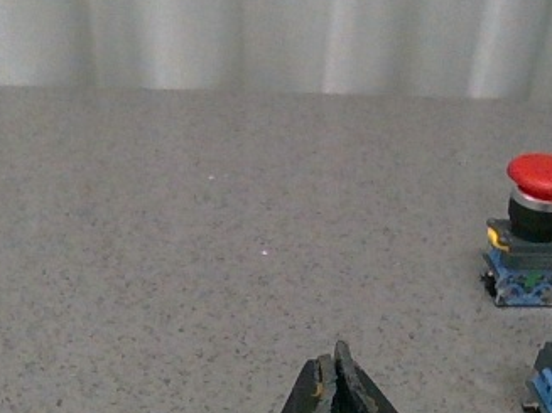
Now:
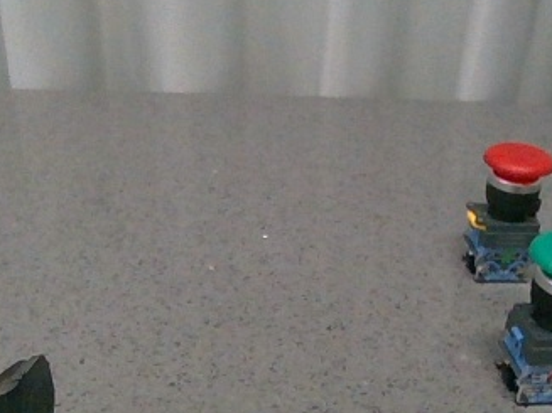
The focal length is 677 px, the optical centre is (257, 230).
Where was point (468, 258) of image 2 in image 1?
[487, 279]
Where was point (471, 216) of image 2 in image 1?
[492, 235]
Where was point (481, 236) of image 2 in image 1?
[503, 257]
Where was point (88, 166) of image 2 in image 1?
[74, 171]
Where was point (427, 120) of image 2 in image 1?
[438, 120]
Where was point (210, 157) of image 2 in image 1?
[205, 162]
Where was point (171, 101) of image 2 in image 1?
[165, 99]
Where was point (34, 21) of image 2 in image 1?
[19, 13]
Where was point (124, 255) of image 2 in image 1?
[109, 275]
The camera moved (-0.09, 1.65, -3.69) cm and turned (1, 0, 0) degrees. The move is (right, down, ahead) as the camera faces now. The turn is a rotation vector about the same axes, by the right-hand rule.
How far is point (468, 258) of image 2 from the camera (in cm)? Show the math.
In image 1: (487, 279)
Lens distortion: small
With the camera's turn undone = (487, 279) rotated by (-1, 0, 0) degrees = (487, 291)
Shift in y = 291 − 258 = 33 px
Pixels from centre = 291 − 230 = 61 px
Depth = (focal length × move down − pixels from centre × move ahead) / shift = (677 × 1.65 − 61 × (-3.69)) / 33 = (1117.05 − (-225.09)) / 33 = 1342.14 / 33 = 40.7 cm
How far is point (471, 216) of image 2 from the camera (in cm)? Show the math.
In image 1: (492, 235)
Lens distortion: small
With the camera's turn undone = (492, 235) rotated by (-1, 0, 0) degrees = (492, 247)
Shift in y = 247 − 216 = 31 px
Pixels from centre = 247 − 230 = 17 px
Depth = (focal length × move down − pixels from centre × move ahead) / shift = (677 × 1.65 − 17 × (-3.69)) / 31 = (1117.05 − (-62.73)) / 31 = 1179.78 / 31 = 38.1 cm
